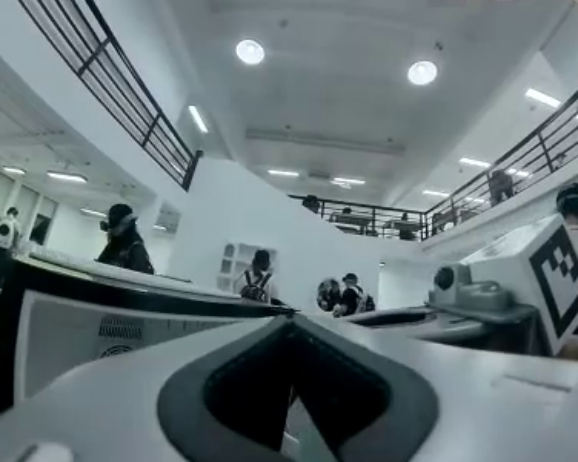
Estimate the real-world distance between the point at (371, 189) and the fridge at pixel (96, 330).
955 centimetres.
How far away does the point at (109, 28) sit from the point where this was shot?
182 centimetres.
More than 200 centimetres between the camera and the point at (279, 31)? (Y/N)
Y.
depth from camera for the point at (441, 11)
258 centimetres.
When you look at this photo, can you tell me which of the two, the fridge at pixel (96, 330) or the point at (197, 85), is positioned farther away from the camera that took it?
The point at (197, 85).
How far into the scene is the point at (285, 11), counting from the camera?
328 centimetres.
